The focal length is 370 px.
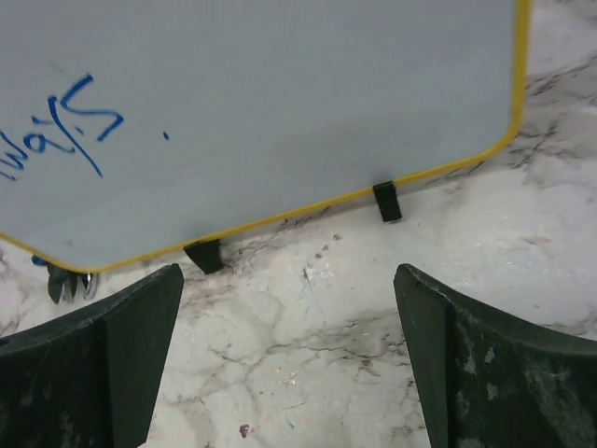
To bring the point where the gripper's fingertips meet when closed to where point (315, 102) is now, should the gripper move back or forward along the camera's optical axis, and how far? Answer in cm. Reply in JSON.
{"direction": "forward", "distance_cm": 2.9}

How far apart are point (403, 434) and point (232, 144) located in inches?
7.98

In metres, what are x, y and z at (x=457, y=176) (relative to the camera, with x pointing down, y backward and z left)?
(-0.033, -0.238, -0.102)

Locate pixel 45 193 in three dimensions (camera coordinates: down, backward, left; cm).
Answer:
(-2.1, -22.7, 16.1)

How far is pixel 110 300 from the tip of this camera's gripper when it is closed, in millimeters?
65

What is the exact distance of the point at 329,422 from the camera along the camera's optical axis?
0.793ft

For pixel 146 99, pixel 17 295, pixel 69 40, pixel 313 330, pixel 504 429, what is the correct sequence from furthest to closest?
pixel 17 295 > pixel 313 330 > pixel 146 99 > pixel 69 40 > pixel 504 429

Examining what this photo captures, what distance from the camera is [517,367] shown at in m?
0.06

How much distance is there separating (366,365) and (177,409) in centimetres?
15.5

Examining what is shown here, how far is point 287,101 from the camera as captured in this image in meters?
0.18

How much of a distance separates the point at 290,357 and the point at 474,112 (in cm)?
19.4

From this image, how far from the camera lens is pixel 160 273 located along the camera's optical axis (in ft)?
0.45

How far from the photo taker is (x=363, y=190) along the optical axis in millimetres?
235

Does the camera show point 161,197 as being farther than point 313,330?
No

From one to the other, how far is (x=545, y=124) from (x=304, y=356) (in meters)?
0.22

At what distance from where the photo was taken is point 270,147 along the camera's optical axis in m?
0.20

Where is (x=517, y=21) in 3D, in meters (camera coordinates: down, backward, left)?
(-0.085, -0.149, -0.089)

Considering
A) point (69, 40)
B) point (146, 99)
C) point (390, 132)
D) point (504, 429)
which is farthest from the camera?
point (390, 132)

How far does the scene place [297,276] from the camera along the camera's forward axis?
0.874ft

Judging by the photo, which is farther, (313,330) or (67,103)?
(313,330)

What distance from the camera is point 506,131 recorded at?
0.651 feet

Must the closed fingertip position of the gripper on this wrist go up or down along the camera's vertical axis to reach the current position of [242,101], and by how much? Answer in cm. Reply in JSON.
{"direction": "up", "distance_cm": 8.0}

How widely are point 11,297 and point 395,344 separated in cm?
38.6

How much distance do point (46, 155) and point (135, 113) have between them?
0.214 ft

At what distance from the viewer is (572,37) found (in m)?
0.23

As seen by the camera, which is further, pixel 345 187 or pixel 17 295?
pixel 17 295

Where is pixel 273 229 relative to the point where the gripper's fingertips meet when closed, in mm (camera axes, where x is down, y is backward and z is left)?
(-18, -130, 15)
